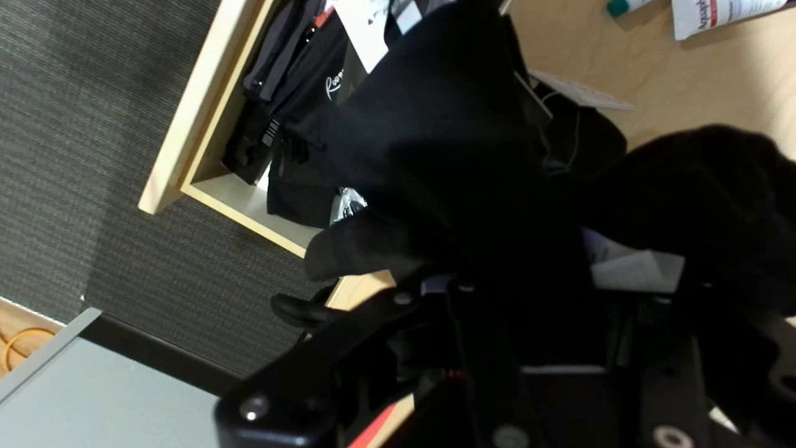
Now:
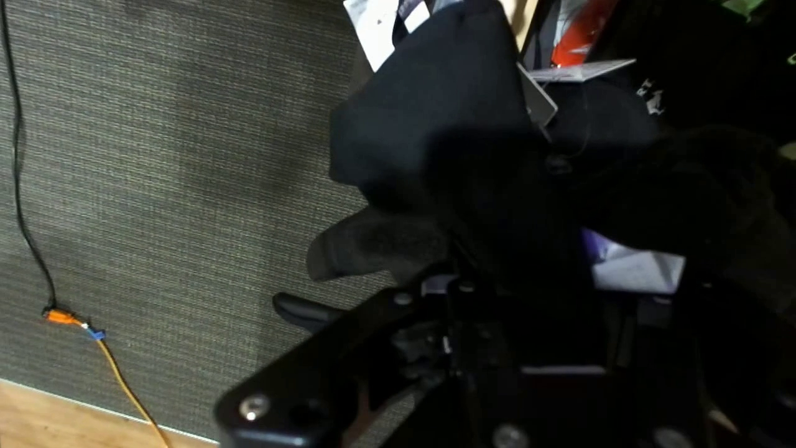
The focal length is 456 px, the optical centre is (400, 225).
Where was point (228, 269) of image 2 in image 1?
[83, 149]
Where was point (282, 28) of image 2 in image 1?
out of view
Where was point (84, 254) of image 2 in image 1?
out of view
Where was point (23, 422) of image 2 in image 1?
out of view
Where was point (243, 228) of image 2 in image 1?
[105, 112]
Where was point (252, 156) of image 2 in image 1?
[127, 46]
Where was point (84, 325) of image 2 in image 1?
out of view
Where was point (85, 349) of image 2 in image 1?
out of view
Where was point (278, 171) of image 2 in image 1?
[151, 67]
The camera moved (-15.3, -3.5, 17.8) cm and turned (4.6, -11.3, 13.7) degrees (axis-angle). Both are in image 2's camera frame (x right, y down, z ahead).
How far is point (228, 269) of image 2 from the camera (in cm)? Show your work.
In image 1: (83, 149)
Lens distortion: small
Corrected for the turn = (83, 149) rotated by (-4.6, 11.3, -13.7) degrees = (198, 251)
Parallax in x = 198 - 228 = -30 px
Pixels from centre = 198 - 400 = -202 px
Depth = (focal length × move right - pixels from centre × move ahead) / parallax = (456 × (-15.3) - (-202) × 17.8) / (-30) = (-6976.8 - (-3595.6)) / (-30) = -3381.2 / (-30) = 112.7 cm
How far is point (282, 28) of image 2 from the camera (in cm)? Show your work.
In image 1: out of view, so can't triangulate
Estimated depth ≈ 92.4 cm
